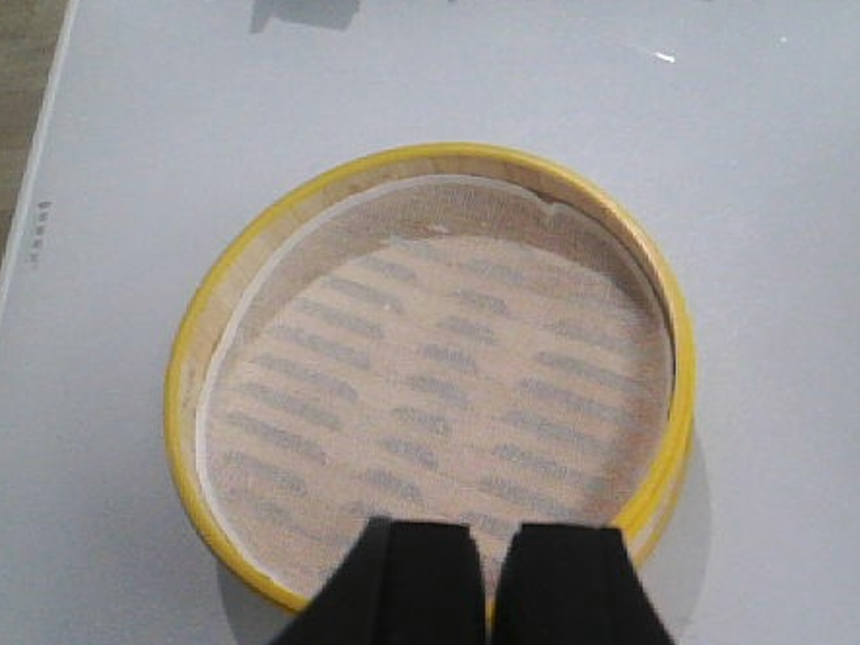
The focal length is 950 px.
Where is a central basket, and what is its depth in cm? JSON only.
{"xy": [441, 335], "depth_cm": 45.0}
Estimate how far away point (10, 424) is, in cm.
48.8
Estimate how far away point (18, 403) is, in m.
0.492
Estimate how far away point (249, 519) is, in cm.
41.3
